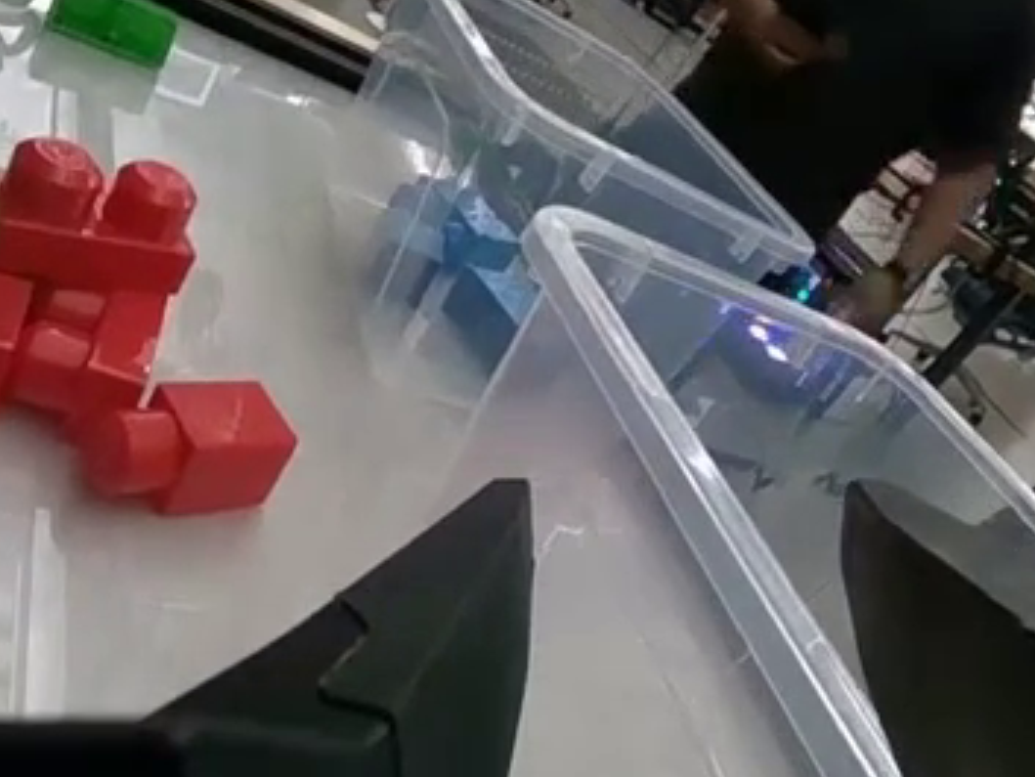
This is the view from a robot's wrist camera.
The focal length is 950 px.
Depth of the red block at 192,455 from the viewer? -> ~11.6 in
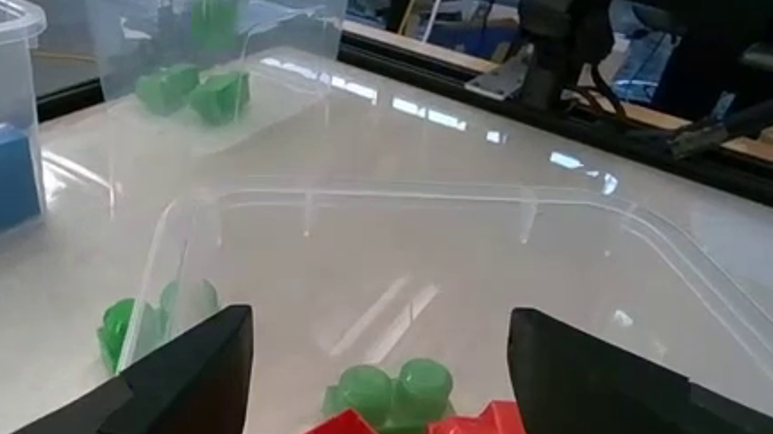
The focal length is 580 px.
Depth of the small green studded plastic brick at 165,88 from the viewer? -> ~20.6 in
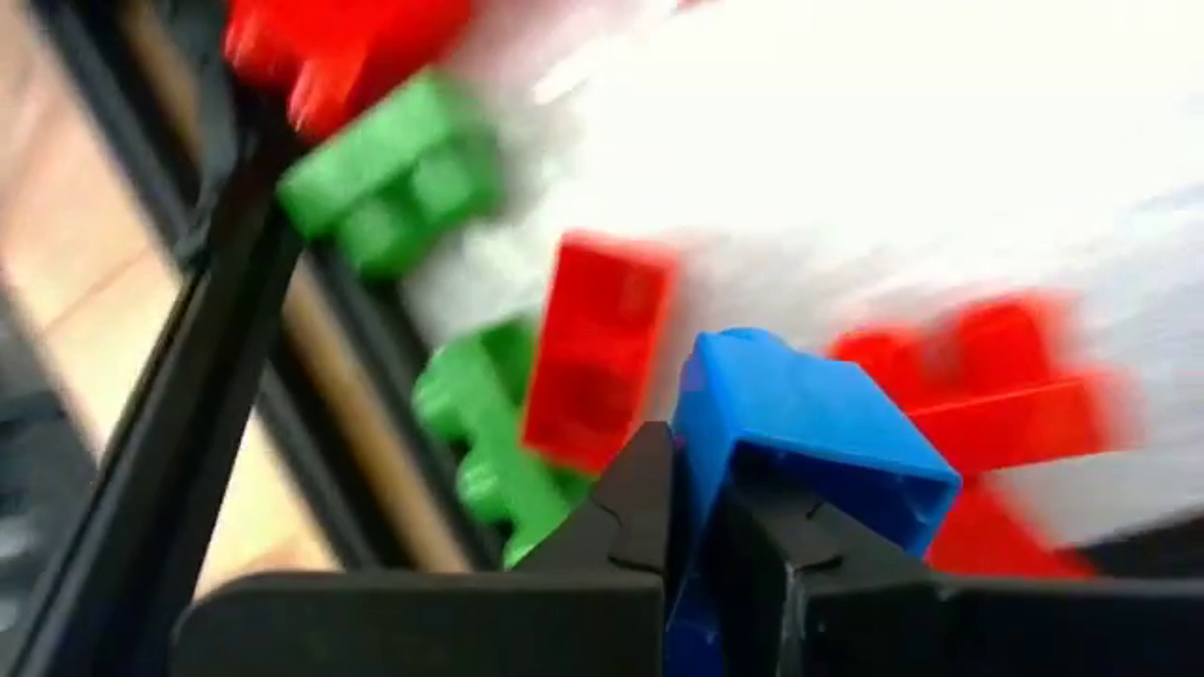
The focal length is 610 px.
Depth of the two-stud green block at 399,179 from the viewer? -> ~7.3 in
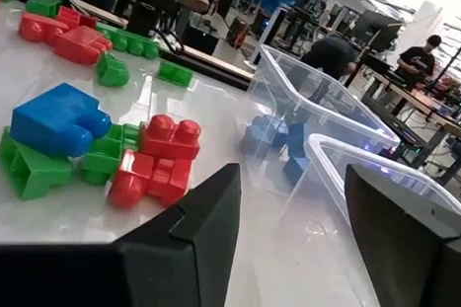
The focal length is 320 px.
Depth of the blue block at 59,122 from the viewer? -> ~10.7 in
